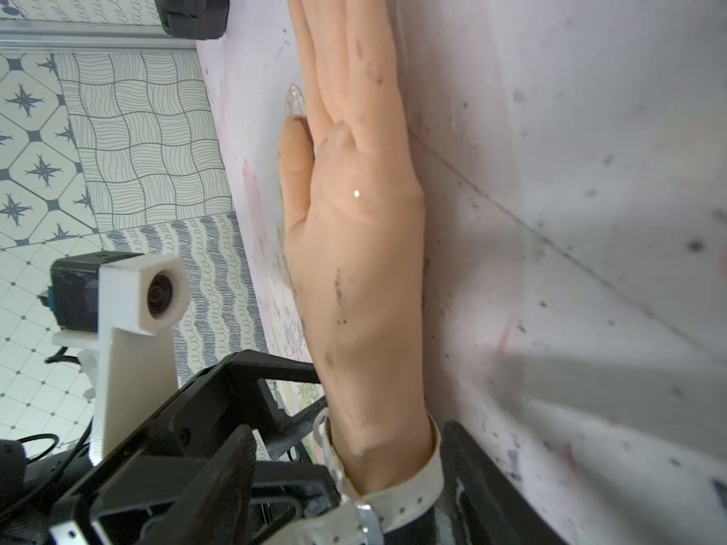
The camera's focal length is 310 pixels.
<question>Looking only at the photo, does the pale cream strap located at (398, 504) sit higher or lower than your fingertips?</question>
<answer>Lower</answer>
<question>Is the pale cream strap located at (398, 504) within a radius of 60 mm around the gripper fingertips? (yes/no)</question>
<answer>Yes</answer>
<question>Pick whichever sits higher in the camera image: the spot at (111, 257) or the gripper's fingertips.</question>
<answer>The spot at (111, 257)</answer>
